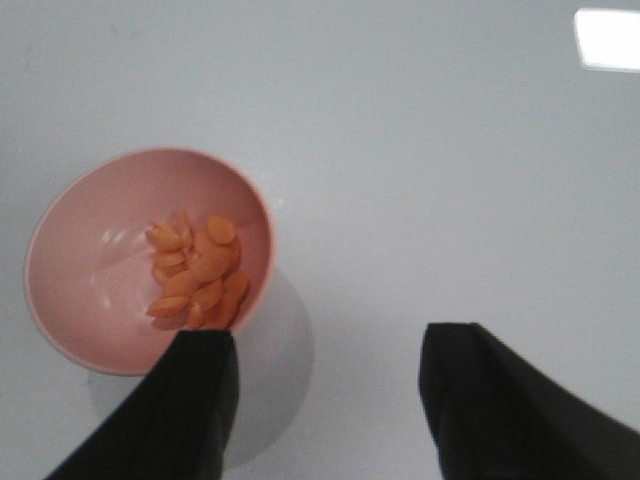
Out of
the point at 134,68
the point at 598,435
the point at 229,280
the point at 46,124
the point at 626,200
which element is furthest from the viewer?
the point at 134,68

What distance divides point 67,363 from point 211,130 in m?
0.189

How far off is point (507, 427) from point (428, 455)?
0.702ft

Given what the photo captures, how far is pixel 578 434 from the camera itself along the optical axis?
0.070m

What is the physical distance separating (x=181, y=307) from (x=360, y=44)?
0.871 feet

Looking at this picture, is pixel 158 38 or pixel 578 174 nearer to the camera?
pixel 578 174

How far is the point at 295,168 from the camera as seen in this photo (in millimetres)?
361

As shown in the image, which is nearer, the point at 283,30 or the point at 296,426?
the point at 296,426

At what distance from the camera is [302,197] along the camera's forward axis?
349 mm

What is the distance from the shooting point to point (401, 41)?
419 mm

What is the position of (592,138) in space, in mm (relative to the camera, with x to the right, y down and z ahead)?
(203, -66, 366)

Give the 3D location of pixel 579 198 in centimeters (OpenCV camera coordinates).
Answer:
(18.1, -2.1, 34.3)

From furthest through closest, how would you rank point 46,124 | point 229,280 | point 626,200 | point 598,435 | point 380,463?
1. point 46,124
2. point 626,200
3. point 229,280
4. point 380,463
5. point 598,435

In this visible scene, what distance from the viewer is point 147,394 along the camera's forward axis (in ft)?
0.278

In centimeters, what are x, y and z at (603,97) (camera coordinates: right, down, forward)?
(22.1, -10.1, 38.3)

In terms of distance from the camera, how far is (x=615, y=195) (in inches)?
13.51

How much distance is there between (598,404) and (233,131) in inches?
11.78

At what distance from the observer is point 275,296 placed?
31.5 centimetres

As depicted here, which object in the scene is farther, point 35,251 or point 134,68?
point 134,68

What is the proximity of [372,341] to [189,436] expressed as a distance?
0.769 feet

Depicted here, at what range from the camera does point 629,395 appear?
28.2cm

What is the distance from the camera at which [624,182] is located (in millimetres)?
348

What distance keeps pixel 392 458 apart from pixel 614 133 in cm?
28.2
